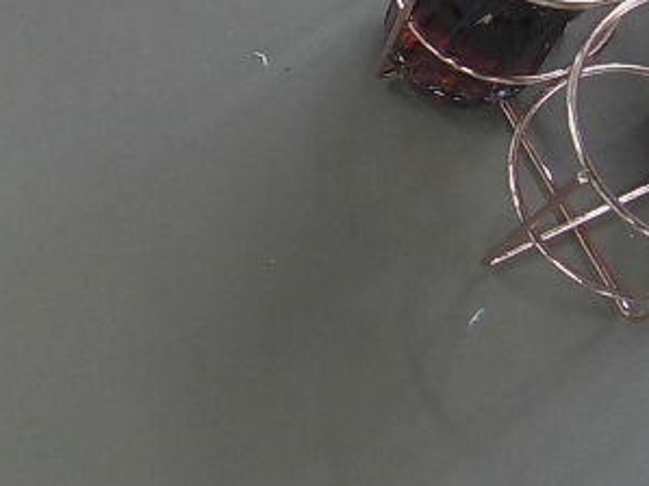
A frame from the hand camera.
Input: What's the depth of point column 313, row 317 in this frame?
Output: 39.2 cm
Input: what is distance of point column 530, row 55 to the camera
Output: 37.3 cm
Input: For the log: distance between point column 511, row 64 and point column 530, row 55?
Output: 0.8 cm
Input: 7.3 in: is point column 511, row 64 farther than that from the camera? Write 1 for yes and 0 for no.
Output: 1
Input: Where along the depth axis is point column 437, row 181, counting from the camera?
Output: 41.4 cm
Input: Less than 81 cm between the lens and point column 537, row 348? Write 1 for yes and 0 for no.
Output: 1
